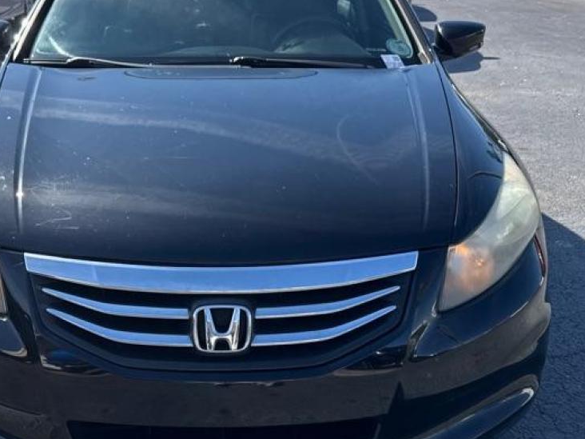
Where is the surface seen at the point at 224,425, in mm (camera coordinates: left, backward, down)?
(168, -2002, 507)

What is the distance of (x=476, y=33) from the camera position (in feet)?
13.4

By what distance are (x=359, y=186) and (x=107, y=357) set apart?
825 millimetres

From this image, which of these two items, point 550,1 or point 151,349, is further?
point 550,1

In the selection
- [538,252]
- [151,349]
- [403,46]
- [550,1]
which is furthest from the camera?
[550,1]

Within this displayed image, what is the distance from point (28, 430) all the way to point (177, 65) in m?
1.55

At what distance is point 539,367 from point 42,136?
5.33ft

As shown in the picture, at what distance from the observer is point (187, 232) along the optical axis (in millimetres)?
2061

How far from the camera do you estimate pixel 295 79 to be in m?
3.00

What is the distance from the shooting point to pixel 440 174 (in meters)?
2.38

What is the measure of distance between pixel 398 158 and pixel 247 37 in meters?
1.20

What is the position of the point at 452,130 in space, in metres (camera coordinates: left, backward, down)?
(-0.51, -2.65, -0.29)

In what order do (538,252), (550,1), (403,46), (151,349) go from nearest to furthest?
(151,349), (538,252), (403,46), (550,1)

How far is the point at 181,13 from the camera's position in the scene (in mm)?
3421

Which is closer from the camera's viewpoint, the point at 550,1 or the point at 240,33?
the point at 240,33

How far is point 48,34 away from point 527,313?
2.15 meters

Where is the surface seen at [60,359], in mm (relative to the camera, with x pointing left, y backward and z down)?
(575, -1983, 346)

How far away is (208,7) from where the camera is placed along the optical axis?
347cm

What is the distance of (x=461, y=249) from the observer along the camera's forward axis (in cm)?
220

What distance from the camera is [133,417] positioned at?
1.99m

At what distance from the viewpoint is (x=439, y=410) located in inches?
85.1

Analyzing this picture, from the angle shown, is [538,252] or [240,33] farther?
[240,33]

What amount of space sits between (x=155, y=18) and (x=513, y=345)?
201cm
